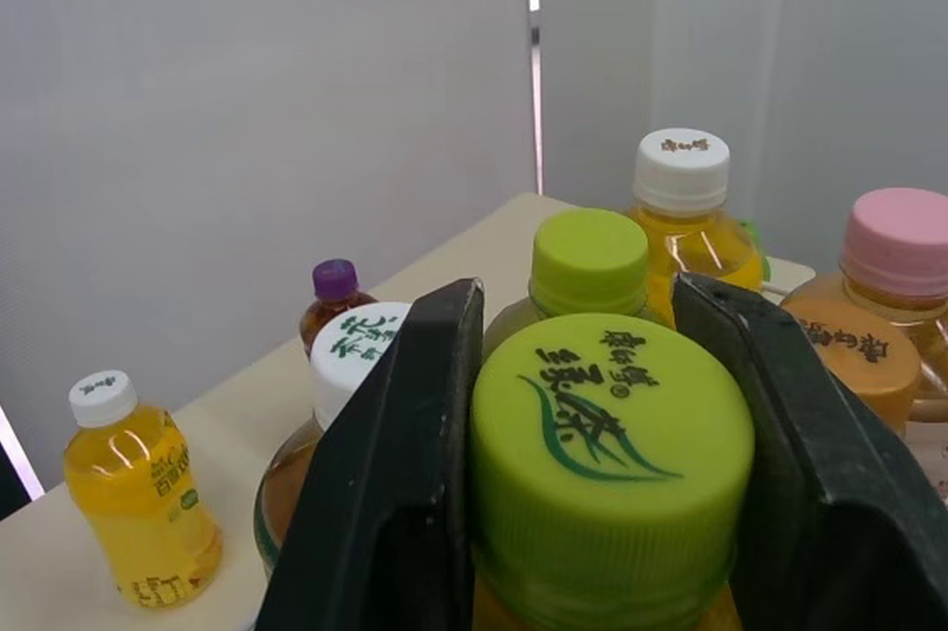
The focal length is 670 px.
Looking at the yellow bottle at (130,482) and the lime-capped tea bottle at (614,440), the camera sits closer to the lime-capped tea bottle.
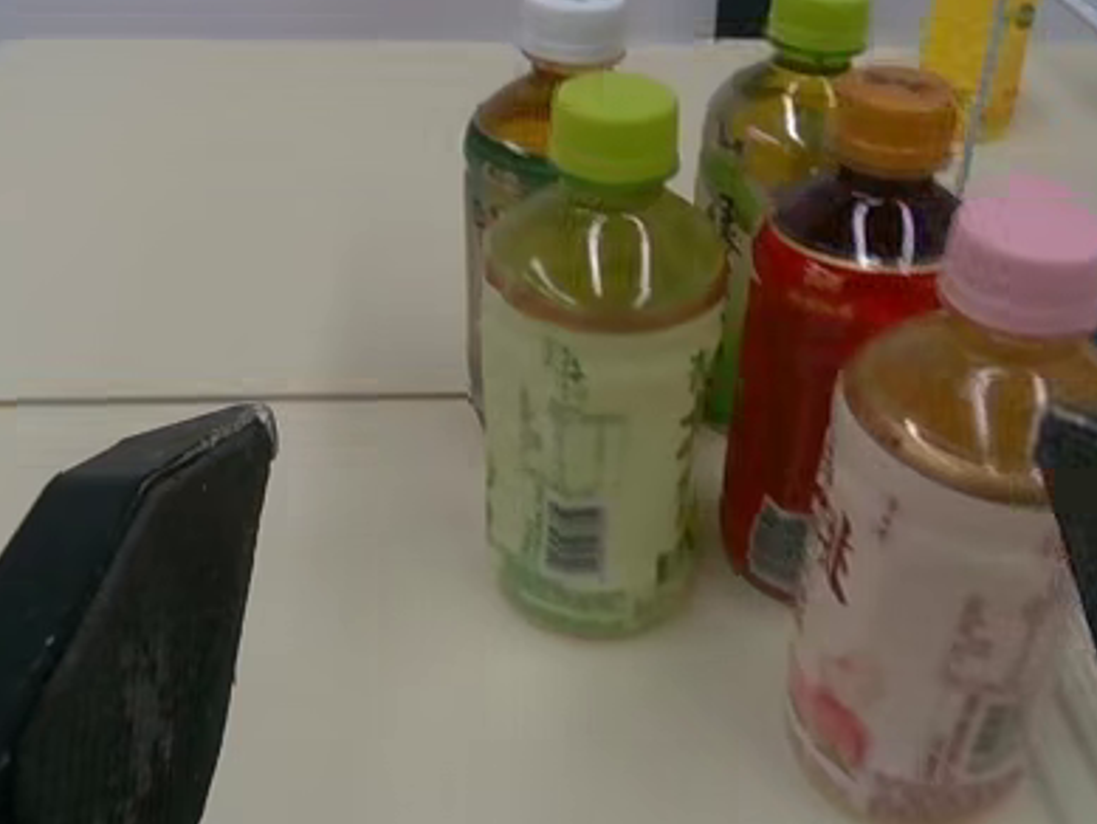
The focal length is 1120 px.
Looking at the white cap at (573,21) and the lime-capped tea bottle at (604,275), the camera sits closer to the lime-capped tea bottle.
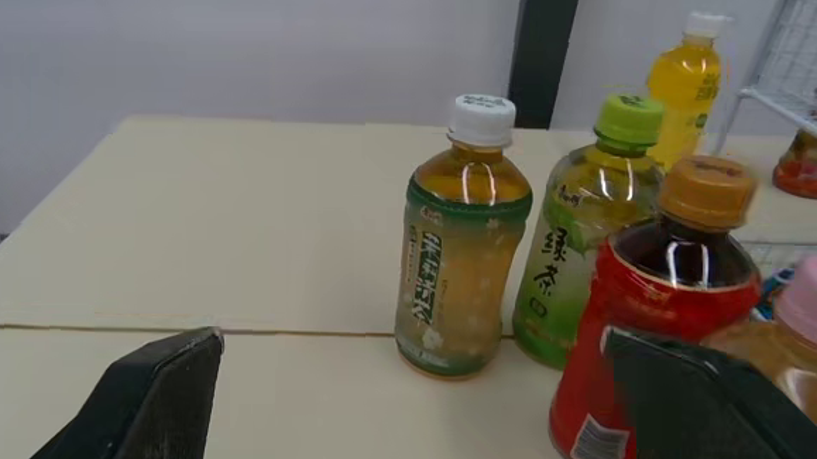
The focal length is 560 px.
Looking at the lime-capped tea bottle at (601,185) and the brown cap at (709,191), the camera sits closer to the brown cap.
